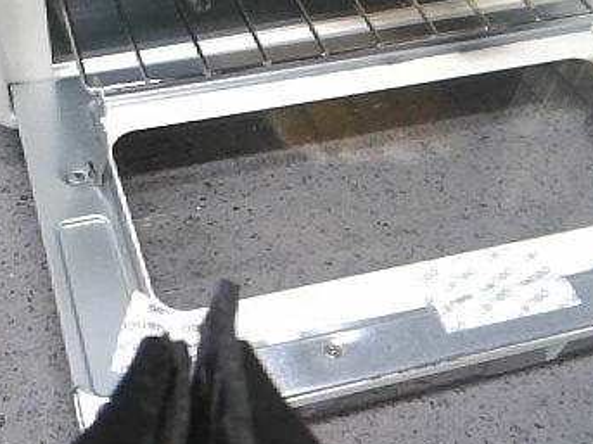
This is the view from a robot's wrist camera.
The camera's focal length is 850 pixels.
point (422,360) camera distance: 28.1 centimeters.
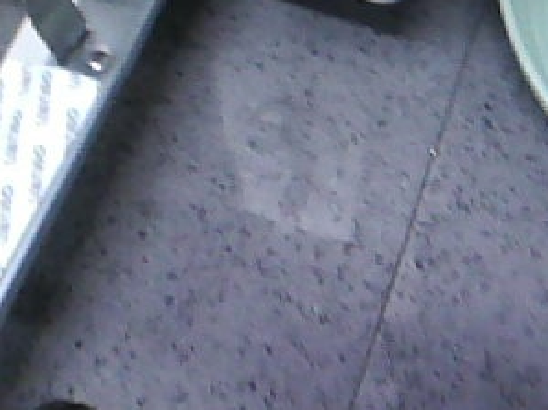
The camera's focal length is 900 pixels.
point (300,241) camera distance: 27.8 centimeters.
